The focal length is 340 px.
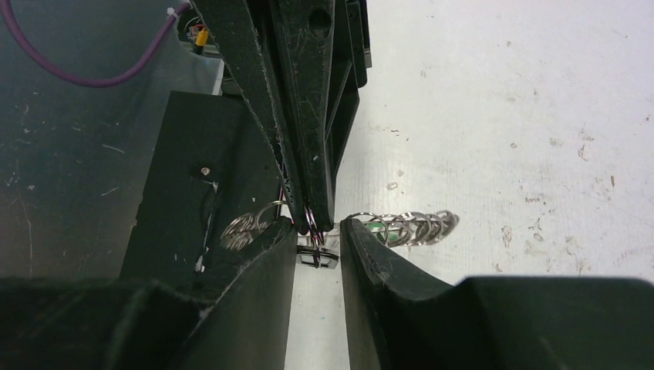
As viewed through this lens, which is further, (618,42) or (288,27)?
(618,42)

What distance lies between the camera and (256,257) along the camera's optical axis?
9.5 centimetres

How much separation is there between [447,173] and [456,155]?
0.078ft

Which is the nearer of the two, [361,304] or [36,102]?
[361,304]

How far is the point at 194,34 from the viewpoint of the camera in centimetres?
37.7

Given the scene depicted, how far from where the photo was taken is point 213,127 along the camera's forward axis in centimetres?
35.3

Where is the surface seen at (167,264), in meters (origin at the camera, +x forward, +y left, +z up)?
(0.308, 0.145, -0.075)

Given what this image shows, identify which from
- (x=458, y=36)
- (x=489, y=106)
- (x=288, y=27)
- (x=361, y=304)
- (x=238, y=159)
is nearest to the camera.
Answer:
(x=361, y=304)

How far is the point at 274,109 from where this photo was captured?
0.126m

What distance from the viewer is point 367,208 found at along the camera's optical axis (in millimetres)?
334

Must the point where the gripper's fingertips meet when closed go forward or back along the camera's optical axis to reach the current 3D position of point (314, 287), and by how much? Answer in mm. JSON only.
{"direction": "forward", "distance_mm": 159}

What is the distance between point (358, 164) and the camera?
1.141 feet

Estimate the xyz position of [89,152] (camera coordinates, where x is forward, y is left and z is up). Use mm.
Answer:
(339, 241, 33)

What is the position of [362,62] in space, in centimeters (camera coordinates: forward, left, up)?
(16.8, -1.9, 6.1)

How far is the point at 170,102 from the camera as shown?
0.359 meters

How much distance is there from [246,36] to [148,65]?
0.319 meters

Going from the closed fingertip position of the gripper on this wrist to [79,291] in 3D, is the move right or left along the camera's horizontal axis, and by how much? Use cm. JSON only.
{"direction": "left", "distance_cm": 2.2}

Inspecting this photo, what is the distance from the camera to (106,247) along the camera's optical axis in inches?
12.24

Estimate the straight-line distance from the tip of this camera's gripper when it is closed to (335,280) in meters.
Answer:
0.177

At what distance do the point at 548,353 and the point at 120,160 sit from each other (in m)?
0.384

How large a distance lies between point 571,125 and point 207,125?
40.2 cm

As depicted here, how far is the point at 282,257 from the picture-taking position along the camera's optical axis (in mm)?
112

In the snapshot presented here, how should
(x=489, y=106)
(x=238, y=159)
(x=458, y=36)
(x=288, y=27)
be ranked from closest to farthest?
(x=288, y=27)
(x=238, y=159)
(x=489, y=106)
(x=458, y=36)

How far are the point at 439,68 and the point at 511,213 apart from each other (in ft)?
0.594

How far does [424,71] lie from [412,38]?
0.048m

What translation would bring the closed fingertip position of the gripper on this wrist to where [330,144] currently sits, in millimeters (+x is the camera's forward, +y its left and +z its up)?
(4, -6, 36)
